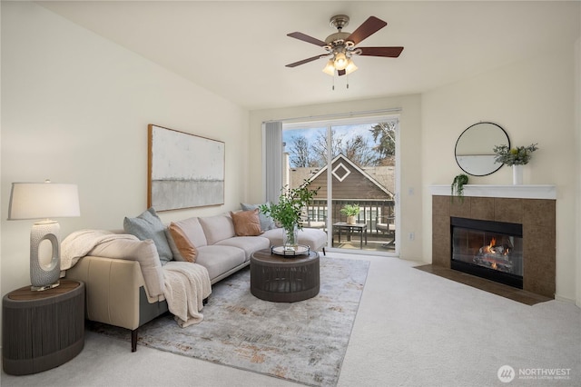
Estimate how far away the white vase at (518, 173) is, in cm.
338.7
